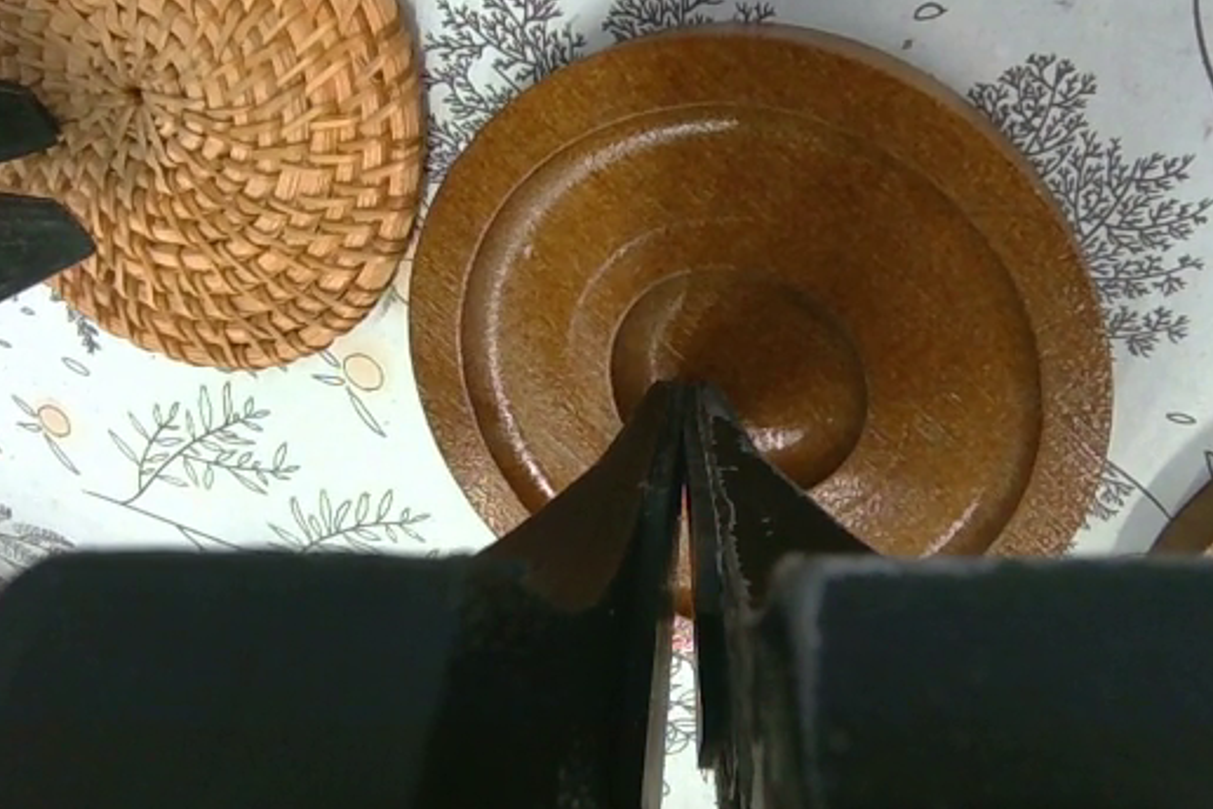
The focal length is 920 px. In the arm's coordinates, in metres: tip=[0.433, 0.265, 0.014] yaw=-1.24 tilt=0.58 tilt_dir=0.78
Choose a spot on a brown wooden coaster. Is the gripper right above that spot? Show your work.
Brown wooden coaster: at (762, 212)
Where the gripper would land: (697, 379)
Error right in the picture: about 0.013 m
Error up in the picture: about 0.034 m
Picture right, in the arm's axes = (cos(yaw), sin(yaw)) = (cos(-1.24), sin(-1.24)) = (0.325, -0.946)
Picture up, in the arm's axes = (-sin(yaw), cos(yaw)) = (0.946, 0.325)
Move = error right * picture right + error up * picture up = 0.013 * (0.325, -0.946) + 0.034 * (0.946, 0.325) = (0.036, -0.001) m
New position = tip + move = (0.433, 0.265) + (0.036, -0.001) = (0.469, 0.264) m
Length of the move = sqrt(0.036^2 + (-0.001)^2) = 0.036 m
Lined up (within 0.02 m)? 0.036 >= 0.02, so no
